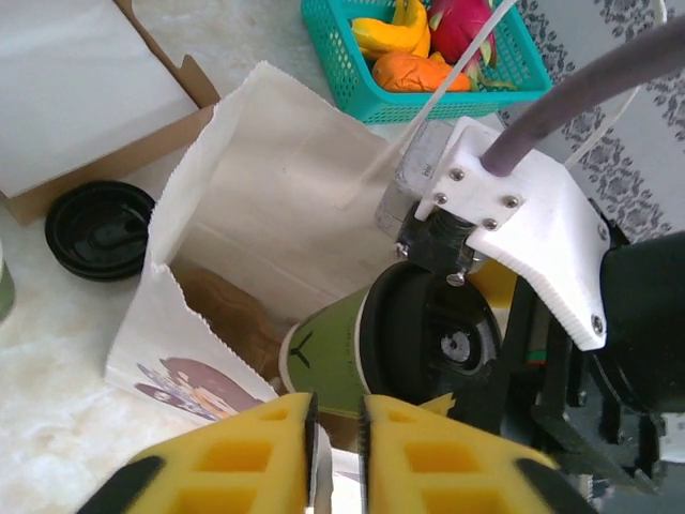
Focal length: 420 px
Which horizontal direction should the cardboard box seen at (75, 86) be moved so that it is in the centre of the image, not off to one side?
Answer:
Right.
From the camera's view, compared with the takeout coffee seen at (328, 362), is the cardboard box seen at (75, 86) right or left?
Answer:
Left.
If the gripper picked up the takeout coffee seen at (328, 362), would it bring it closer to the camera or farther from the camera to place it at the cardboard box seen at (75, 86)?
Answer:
Farther.
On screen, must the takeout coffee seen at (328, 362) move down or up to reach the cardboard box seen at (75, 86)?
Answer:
Up.
